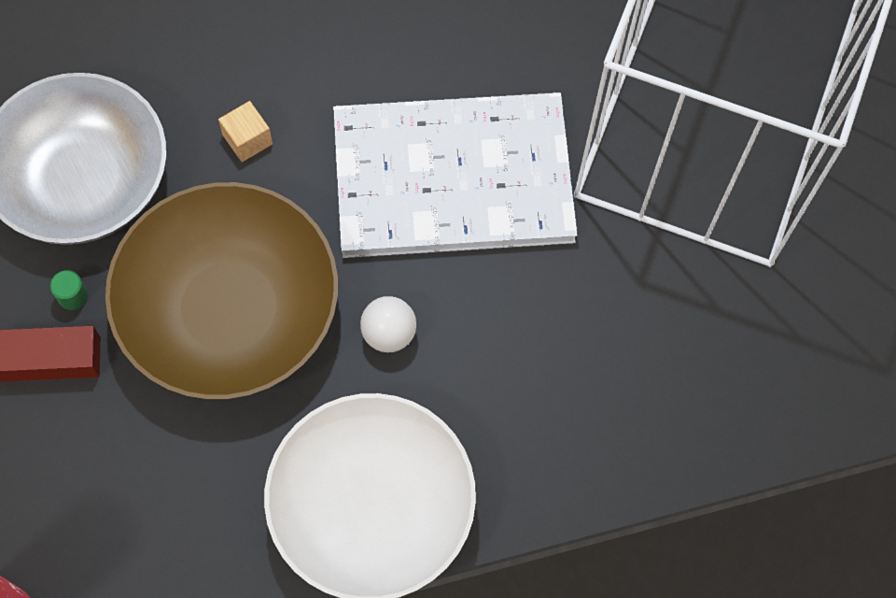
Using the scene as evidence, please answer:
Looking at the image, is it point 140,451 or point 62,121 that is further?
point 62,121

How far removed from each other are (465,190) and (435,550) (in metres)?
0.269

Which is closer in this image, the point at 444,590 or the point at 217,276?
the point at 217,276

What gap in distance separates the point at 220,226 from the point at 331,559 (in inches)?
10.15

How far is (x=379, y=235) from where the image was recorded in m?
1.079

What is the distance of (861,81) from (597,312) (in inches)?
10.29

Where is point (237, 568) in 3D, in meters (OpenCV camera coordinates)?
(-0.144, 0.184, 1.007)

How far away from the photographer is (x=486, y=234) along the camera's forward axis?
1.080 metres

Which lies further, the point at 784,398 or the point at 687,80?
the point at 687,80

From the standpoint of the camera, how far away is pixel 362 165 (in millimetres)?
1098

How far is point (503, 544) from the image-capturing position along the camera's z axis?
1.016m

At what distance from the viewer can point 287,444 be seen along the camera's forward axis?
100.4 cm

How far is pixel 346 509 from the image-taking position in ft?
3.341

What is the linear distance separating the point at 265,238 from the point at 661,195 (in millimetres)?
298

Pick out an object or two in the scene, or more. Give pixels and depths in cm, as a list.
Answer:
- cylinder [69, 290]: 104.8 cm

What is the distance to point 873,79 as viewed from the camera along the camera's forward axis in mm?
1146

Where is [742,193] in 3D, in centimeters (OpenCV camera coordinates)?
(22.2, -7.9, 111.1)

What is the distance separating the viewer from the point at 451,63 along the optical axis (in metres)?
1.146
